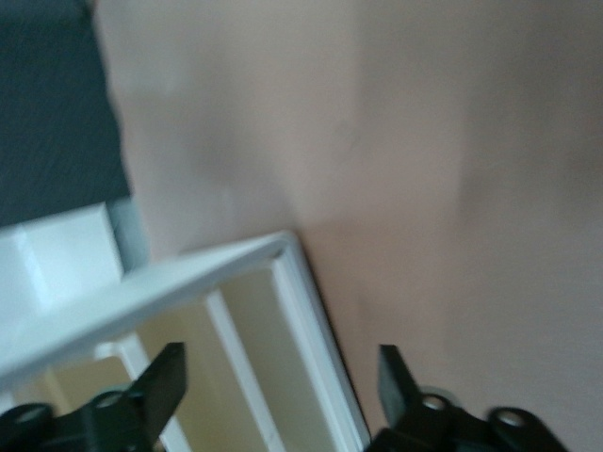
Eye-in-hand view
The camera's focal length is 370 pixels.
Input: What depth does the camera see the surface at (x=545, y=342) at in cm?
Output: ~19.4 cm
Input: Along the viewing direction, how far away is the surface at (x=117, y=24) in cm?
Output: ~48.5 cm
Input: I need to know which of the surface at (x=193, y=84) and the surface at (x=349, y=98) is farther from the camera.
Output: the surface at (x=193, y=84)
